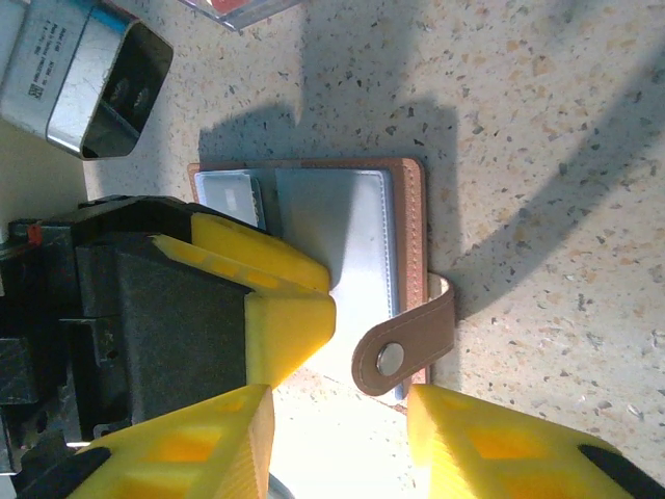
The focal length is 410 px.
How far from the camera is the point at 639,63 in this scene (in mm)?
90

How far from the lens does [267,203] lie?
19.1 cm

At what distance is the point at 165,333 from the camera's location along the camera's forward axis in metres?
0.111

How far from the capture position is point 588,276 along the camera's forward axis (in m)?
0.110

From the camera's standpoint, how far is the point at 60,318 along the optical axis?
112mm

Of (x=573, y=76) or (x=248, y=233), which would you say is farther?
(x=248, y=233)

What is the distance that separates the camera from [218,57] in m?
0.199

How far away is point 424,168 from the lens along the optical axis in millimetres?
136

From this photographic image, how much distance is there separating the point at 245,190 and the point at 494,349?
0.129 m

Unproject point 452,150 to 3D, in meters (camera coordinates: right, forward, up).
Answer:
(0.037, 0.127, 0.032)

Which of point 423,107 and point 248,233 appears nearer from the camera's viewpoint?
point 423,107

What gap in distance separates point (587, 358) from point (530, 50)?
8.6 centimetres

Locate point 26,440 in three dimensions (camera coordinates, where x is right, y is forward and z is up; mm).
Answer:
(-85, 111, -51)

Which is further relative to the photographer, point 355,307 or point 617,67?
point 355,307

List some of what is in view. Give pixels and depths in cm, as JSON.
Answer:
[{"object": "card holder", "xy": [348, 233], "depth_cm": 15.6}]

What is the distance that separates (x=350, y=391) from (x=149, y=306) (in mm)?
119

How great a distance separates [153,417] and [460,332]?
103mm

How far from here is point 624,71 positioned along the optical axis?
9.2cm
